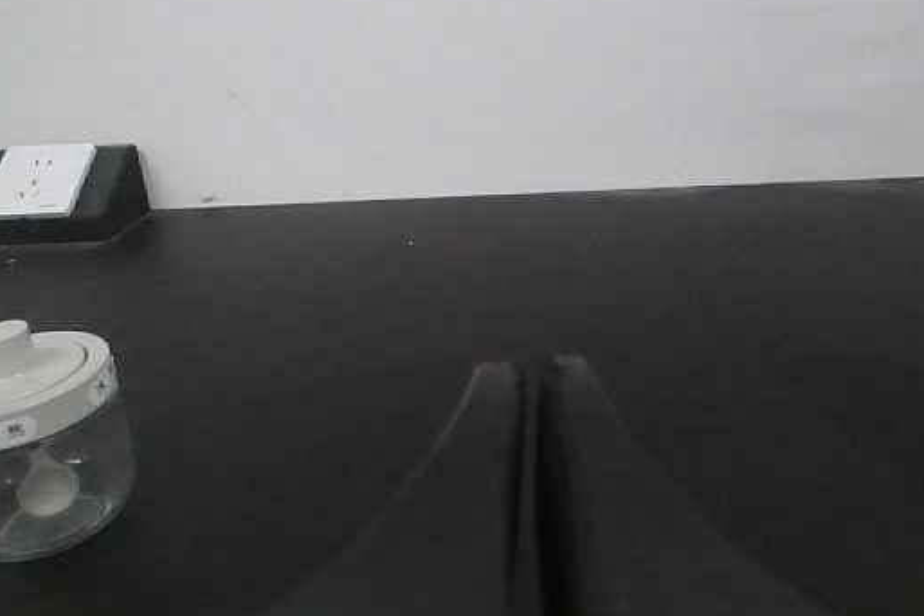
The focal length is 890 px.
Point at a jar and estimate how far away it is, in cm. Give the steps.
Location: (44, 449)
Endpoints: (43, 332), (43, 555)
Span in the image = 555 - 332 = 223 px
Actual span ≈ 10.6 cm
Distance from the camera = focal length × actual span / span in the image = 890 × 10.6 / 223 = 42.3 cm
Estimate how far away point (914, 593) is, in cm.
36.8
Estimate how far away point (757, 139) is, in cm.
93.0
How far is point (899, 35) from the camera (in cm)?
89.0
